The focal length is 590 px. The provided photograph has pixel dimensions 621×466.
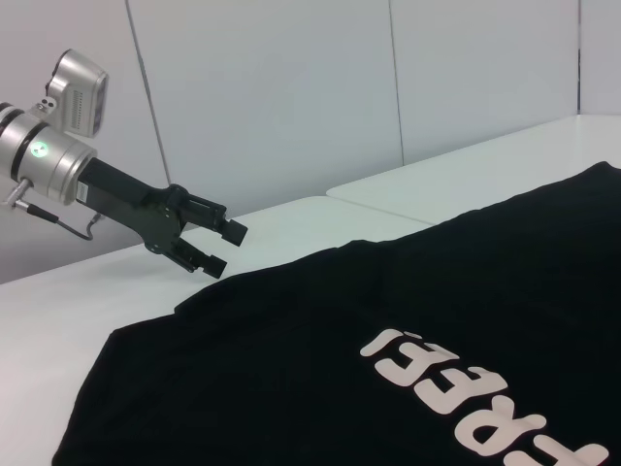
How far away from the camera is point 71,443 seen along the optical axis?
1.180 feet

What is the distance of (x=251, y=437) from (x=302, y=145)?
1.983ft

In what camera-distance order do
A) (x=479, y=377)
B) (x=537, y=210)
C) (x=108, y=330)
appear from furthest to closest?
(x=537, y=210), (x=108, y=330), (x=479, y=377)

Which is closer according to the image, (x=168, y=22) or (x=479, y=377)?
(x=479, y=377)

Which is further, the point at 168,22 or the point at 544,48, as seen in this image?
the point at 544,48

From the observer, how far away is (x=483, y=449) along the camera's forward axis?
0.309m

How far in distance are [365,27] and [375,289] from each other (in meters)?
0.526

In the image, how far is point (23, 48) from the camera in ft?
2.281

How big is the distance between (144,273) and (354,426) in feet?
1.254

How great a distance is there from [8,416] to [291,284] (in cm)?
23.9

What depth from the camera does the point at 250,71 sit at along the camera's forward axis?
0.825m

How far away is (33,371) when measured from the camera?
18.46 inches

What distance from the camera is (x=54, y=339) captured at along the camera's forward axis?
52.2 cm

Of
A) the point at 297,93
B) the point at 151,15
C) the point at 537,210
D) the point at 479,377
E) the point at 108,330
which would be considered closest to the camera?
the point at 479,377

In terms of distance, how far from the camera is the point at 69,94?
558 millimetres

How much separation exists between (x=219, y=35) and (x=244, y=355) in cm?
51.2

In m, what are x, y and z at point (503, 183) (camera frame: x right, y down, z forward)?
(0.249, -0.069, 0.789)

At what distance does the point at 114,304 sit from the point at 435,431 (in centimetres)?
36.4

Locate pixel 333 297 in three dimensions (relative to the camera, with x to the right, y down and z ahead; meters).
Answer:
(0.014, 0.054, 0.499)

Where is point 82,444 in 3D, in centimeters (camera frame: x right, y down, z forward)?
(-14.0, 12.6, 35.6)

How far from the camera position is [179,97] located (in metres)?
0.791

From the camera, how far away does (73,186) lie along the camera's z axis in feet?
1.784

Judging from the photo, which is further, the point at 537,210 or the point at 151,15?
the point at 151,15
